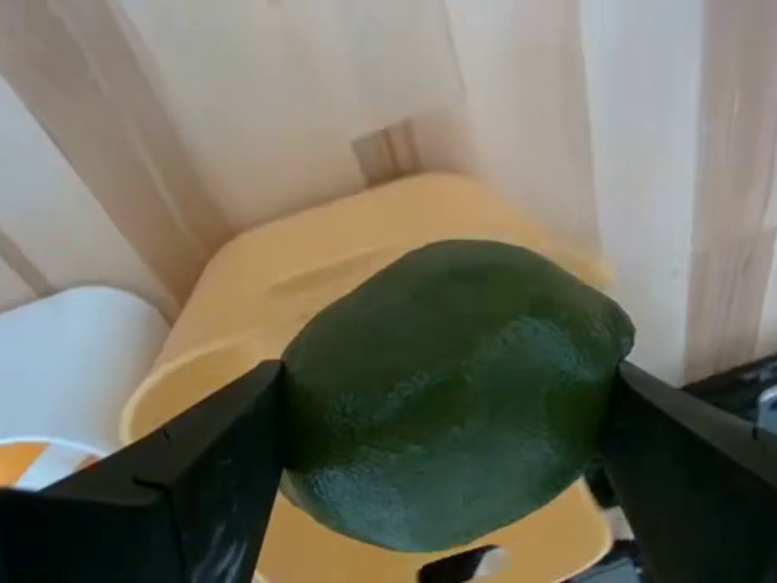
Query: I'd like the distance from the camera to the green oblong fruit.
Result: 3.5 inches
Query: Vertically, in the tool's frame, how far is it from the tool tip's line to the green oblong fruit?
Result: Up 0.5 inches
